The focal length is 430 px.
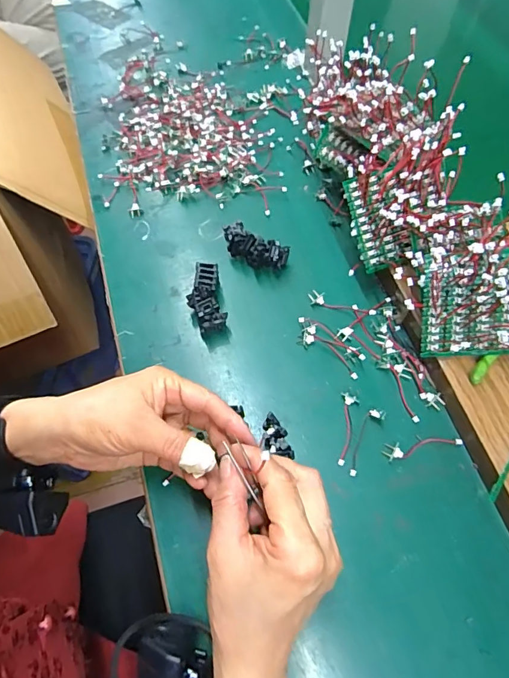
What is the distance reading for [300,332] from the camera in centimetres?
40.0

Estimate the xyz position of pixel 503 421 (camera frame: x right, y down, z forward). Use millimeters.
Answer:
(191, 64, 336)

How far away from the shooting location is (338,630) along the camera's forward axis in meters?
0.297

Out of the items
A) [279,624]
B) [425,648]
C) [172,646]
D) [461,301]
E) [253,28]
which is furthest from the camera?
[253,28]

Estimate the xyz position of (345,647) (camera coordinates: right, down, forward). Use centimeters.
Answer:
(6.2, 21.2, 29.2)

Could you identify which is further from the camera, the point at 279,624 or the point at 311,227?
the point at 311,227

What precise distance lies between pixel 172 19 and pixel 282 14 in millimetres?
168

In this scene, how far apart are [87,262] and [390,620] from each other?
90.4 centimetres

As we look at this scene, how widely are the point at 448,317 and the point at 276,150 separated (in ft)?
0.947

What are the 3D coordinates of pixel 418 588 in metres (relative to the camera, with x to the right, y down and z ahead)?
(0.116, 0.178, 0.305)

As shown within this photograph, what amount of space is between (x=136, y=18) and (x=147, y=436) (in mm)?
675

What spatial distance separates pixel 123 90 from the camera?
0.573 metres

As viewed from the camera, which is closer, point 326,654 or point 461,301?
point 326,654

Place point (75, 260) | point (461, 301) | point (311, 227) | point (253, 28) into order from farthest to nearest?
1. point (75, 260)
2. point (253, 28)
3. point (311, 227)
4. point (461, 301)

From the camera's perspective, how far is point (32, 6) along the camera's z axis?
39.27 inches

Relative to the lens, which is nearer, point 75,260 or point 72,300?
point 72,300

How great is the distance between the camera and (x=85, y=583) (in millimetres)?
444

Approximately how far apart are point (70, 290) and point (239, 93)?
38.2cm

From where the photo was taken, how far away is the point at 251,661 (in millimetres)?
214

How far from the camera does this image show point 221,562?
0.232 metres

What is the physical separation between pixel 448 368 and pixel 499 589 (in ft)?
0.533

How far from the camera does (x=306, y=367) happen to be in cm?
38.8

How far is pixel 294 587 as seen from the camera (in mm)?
216
